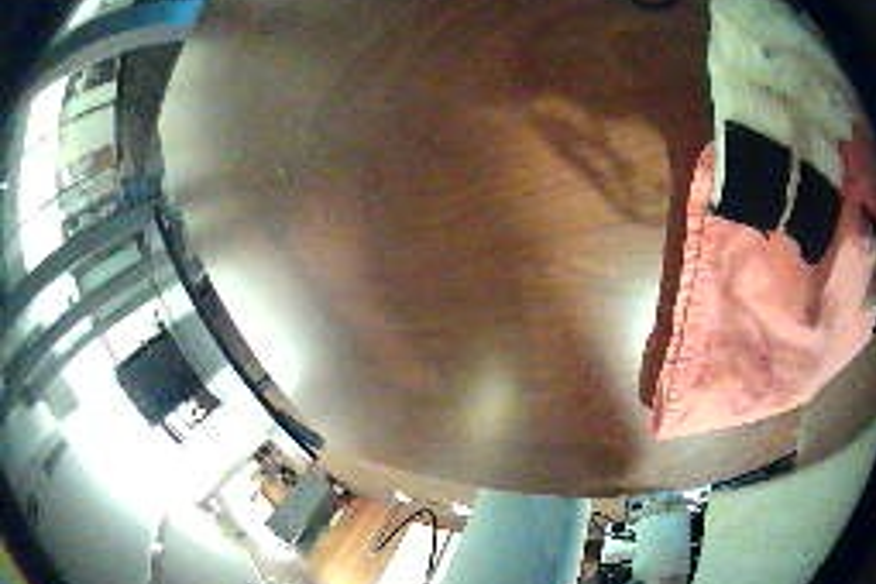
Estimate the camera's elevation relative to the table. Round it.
The camera is at 11 cm.
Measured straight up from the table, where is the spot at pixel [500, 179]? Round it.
It's 0 cm up.
